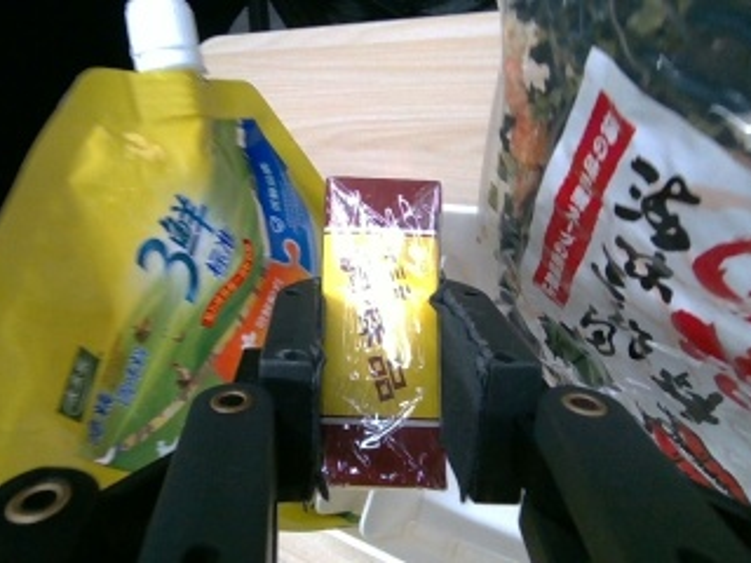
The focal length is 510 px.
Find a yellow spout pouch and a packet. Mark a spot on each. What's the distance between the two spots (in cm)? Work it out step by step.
Yellow spout pouch: pixel (156, 235), depth ≈ 14.8 cm
Packet: pixel (379, 416), depth ≈ 9.5 cm
Difference in the image plane ≈ 7.0 cm
Depth difference = 14.8 - 9.5 = 5.3 cm
Distance = √(difference in the image plane² + depth difference²) = √(7.0² + 5.3²) = 8.8 cm
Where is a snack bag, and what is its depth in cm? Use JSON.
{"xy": [653, 216], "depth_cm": 10.2}
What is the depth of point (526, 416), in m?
0.074
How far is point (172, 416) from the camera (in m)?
0.154
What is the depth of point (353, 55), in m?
0.402
